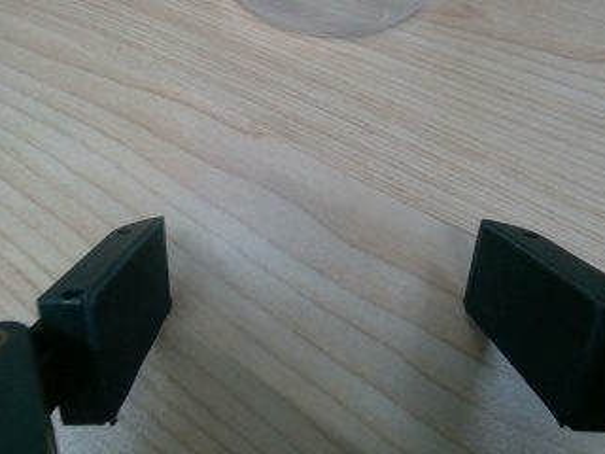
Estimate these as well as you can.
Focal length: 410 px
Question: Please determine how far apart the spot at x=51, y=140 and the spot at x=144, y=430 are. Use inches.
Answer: 3.6 in

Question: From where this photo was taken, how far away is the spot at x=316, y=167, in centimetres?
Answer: 12.5 cm

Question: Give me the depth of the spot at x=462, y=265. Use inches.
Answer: 4.4 in

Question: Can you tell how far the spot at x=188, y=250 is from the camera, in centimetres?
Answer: 11.0 cm

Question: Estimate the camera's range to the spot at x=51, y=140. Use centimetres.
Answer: 12.4 cm

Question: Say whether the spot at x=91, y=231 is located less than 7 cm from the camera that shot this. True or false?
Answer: false

